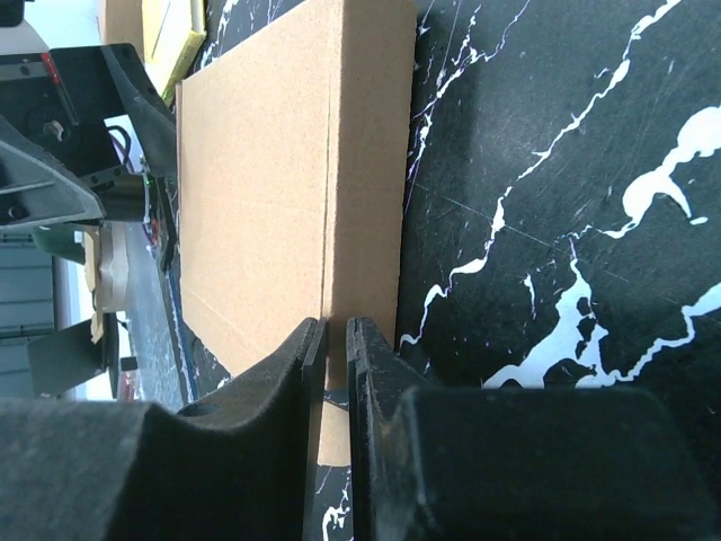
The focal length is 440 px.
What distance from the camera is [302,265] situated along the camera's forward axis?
6.25 inches

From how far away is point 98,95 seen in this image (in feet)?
1.069

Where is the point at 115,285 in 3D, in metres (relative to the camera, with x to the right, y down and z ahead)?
(-0.524, 0.023, 0.937)

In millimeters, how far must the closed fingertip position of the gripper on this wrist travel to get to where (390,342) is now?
27

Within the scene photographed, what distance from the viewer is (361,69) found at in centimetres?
13.5

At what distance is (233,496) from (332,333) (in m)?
0.096

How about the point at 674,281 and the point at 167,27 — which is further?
the point at 167,27

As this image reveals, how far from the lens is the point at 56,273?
8.212 feet

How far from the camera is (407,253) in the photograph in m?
0.160

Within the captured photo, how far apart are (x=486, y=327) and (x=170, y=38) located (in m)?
0.417

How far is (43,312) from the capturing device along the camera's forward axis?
2.568 meters

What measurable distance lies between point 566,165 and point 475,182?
0.095 feet

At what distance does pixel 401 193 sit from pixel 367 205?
0.050ft

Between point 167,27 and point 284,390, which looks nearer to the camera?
point 284,390

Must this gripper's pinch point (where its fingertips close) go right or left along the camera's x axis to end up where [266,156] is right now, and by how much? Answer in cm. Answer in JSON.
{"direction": "left", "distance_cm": 3.0}

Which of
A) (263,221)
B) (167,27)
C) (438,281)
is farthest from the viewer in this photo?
(167,27)

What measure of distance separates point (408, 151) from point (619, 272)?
0.083 m

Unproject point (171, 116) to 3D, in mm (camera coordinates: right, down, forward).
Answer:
(-144, -120, 334)

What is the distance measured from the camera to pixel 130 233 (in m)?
0.848

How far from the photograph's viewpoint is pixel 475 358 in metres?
0.136

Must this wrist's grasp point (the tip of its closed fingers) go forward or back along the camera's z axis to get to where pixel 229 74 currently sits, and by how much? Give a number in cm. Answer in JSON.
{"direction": "forward", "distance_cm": 6.0}

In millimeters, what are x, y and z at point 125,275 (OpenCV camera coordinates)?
(-497, 2, 929)

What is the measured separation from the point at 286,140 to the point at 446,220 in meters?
0.066

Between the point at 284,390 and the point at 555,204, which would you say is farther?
the point at 555,204

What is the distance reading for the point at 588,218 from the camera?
4.11 inches

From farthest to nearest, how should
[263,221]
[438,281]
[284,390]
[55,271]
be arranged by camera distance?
[55,271] → [263,221] → [438,281] → [284,390]

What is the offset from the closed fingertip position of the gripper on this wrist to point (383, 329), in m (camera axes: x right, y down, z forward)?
(0.016, 0.003, 0.013)
